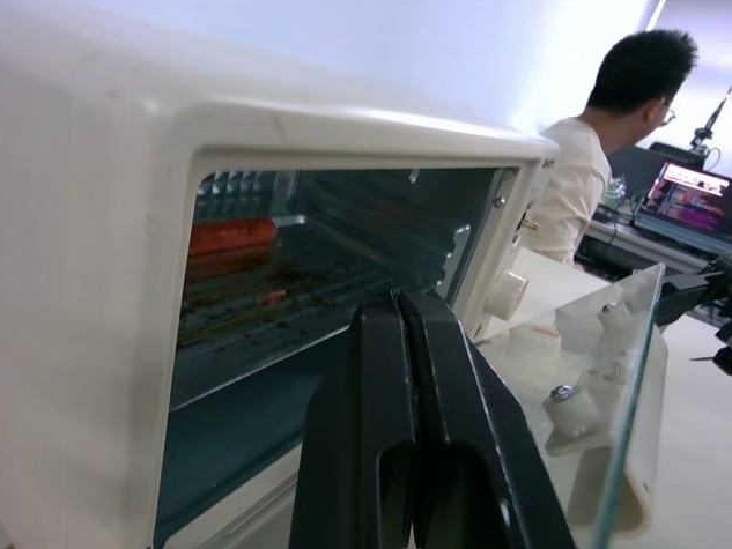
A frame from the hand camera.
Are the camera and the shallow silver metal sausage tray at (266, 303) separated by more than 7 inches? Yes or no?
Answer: Yes
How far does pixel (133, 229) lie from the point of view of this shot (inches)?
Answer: 3.8
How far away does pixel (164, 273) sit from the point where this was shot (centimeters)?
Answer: 10.0
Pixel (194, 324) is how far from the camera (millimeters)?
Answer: 282
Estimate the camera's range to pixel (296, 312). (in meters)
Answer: 0.349
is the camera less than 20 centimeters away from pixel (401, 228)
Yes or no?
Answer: No
